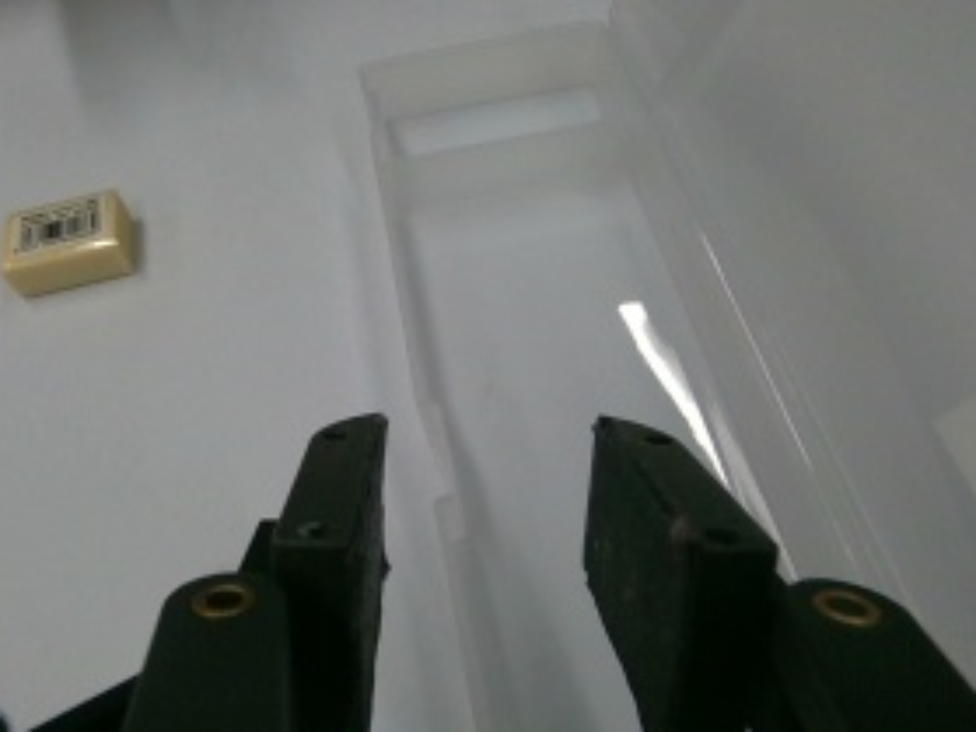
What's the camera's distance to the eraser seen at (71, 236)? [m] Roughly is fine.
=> around 0.21 m
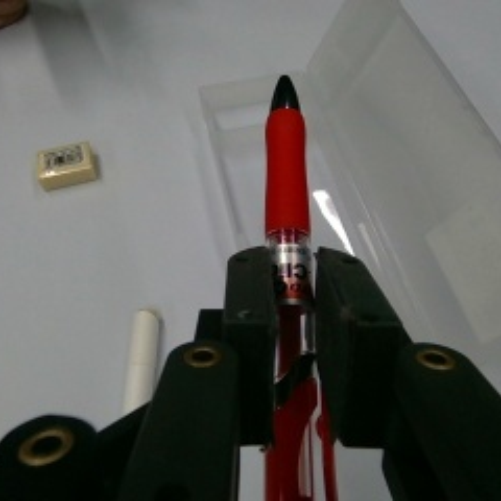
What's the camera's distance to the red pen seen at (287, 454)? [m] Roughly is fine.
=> around 0.08 m
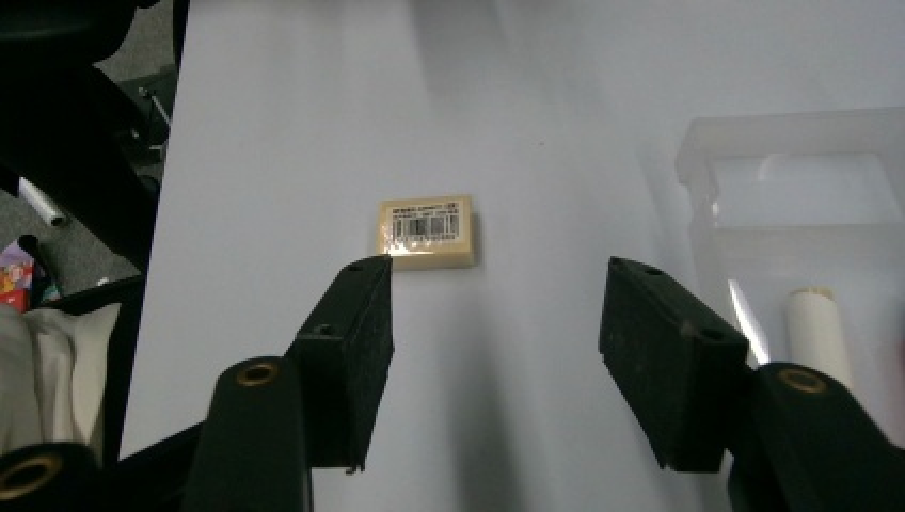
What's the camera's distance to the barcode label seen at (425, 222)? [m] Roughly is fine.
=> around 0.16 m
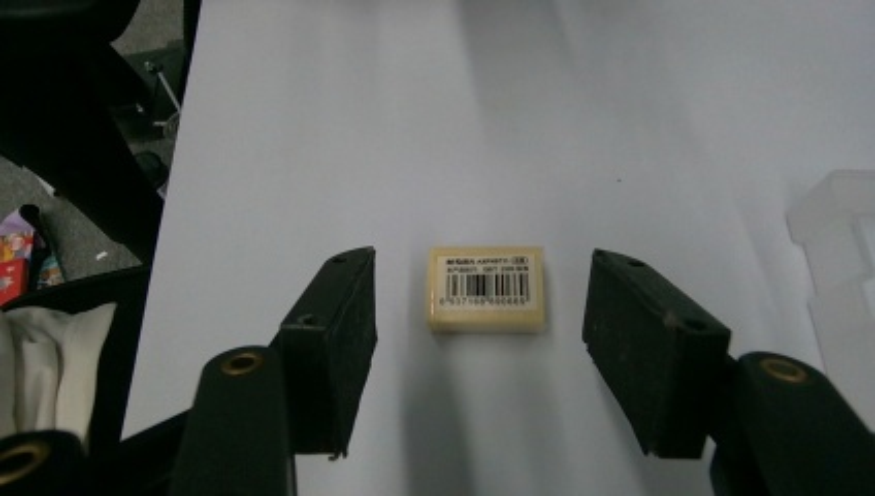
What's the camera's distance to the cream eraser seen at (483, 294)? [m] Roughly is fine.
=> around 0.12 m
